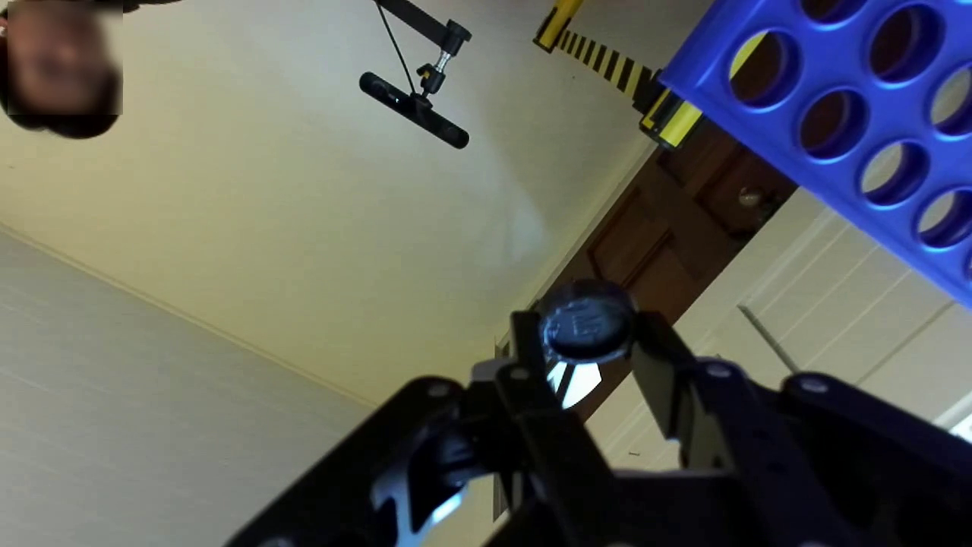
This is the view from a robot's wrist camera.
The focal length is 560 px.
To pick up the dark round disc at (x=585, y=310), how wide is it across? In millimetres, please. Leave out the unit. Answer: 28
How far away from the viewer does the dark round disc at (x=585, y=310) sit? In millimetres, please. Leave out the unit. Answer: 161
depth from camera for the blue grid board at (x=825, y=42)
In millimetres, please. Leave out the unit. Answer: 187
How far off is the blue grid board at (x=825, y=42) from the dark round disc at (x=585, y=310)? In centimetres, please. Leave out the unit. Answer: 12.4
